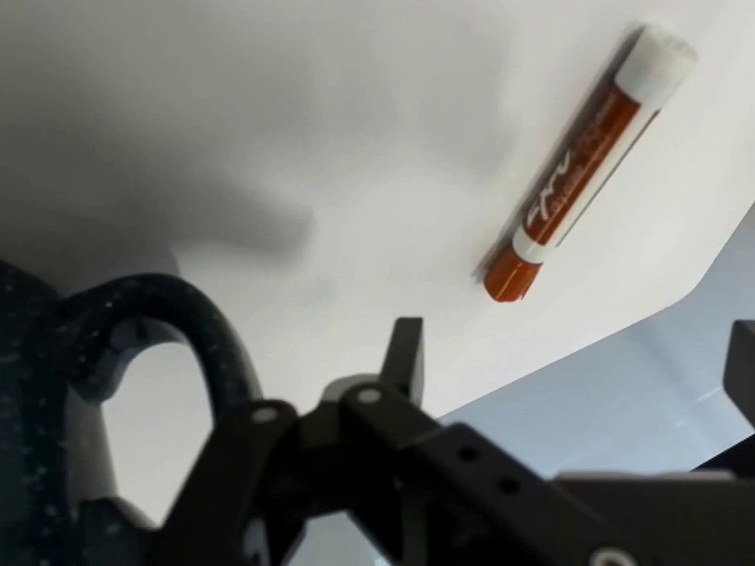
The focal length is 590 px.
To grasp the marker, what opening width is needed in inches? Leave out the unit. 0.7
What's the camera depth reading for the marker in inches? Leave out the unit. 8.0
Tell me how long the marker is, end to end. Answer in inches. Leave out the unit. 4.6
